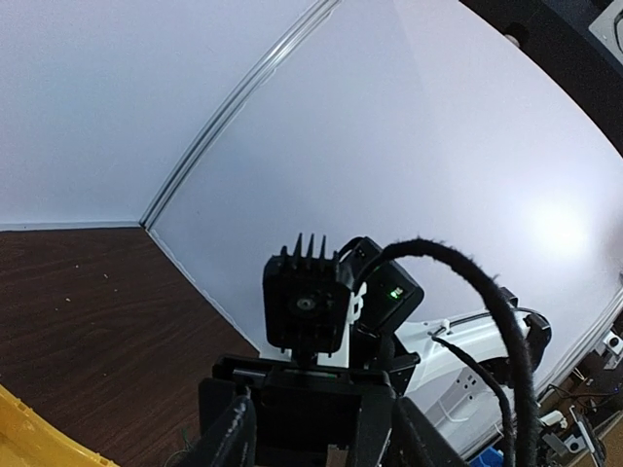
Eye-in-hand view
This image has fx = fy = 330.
> Find the depth of the spot at (404, 207). Report lengths in inches. Roughly is fine.
27 inches
> what is distance between the spot at (122, 282) and the spot at (126, 63)
Report lengths in inches. Roughly is fine.
15 inches
> I'd like to know the distance between the spot at (484, 181) and the spot at (67, 32). Report lengths in inches. Roughly is fine.
31 inches
> Figure out whether the spot at (484, 181) or the spot at (126, 63) is nearer the camera.
the spot at (126, 63)
> Find the distance between the spot at (67, 32) and the camera. Report lengths in inches. Roughly is fine.
11 inches
> Which sits in front relative to the camera, the spot at (122, 282) or the spot at (236, 85)?
the spot at (122, 282)
